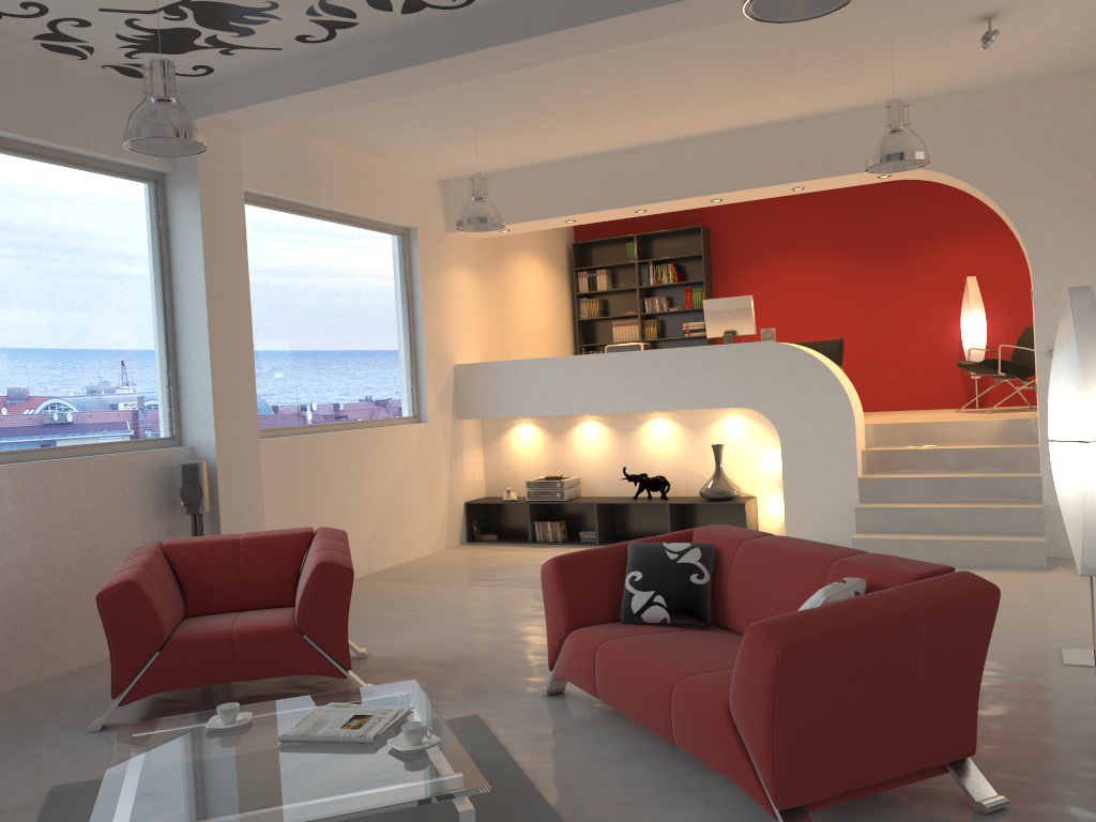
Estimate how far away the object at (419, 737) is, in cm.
311.0
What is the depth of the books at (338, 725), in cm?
331.9
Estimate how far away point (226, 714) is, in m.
3.385
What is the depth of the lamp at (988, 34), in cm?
565.7
